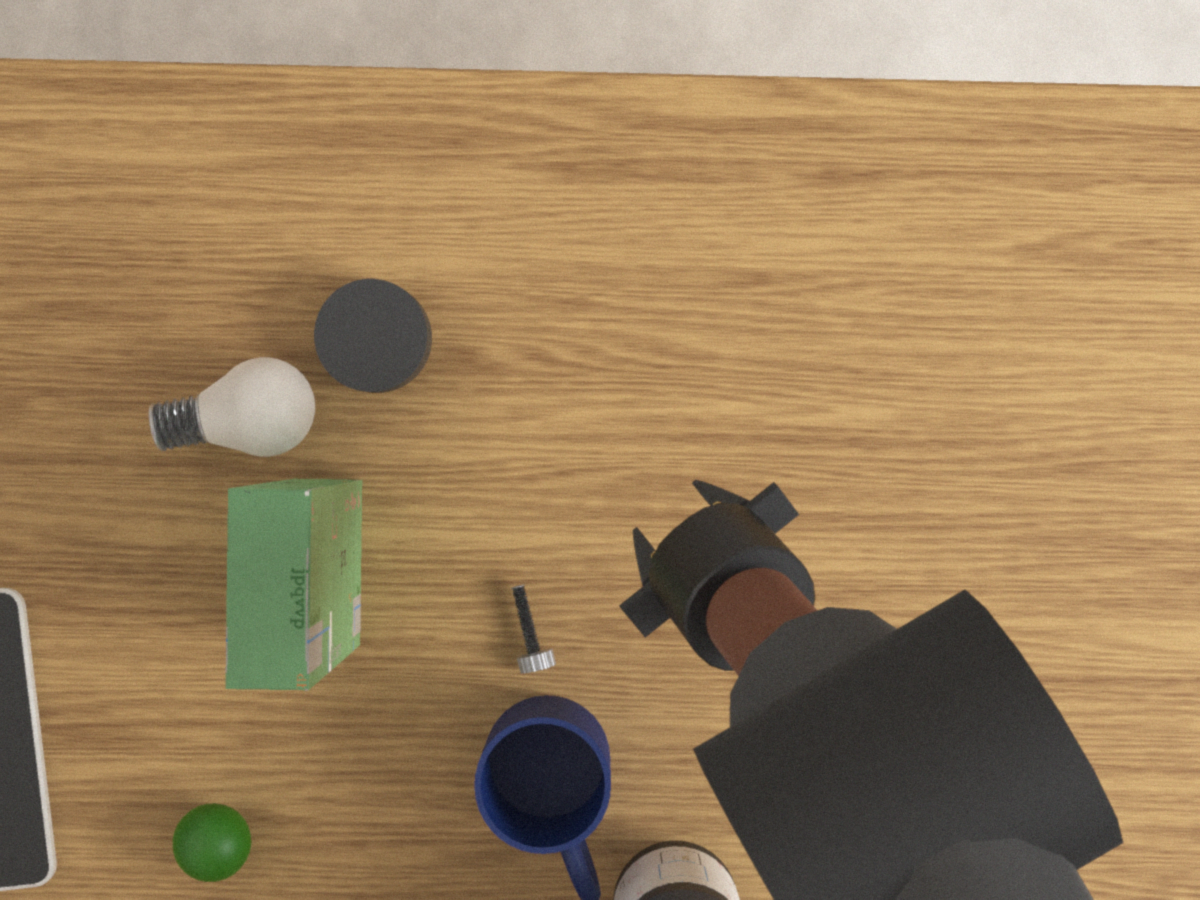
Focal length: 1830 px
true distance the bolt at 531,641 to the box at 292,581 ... 191 millimeters
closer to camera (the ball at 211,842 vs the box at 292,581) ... the box
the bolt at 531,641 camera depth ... 949 millimeters
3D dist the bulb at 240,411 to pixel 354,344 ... 67 millimeters
